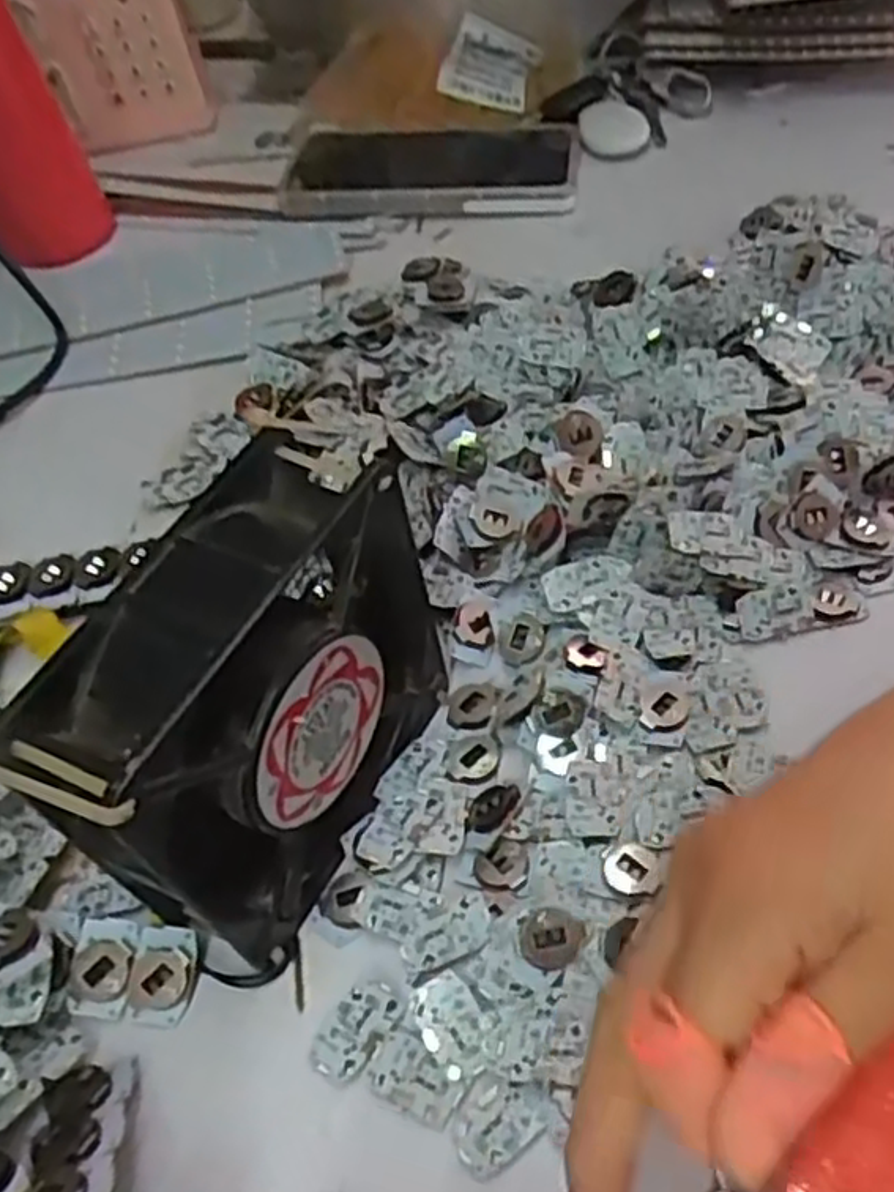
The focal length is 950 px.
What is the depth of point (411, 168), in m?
0.537
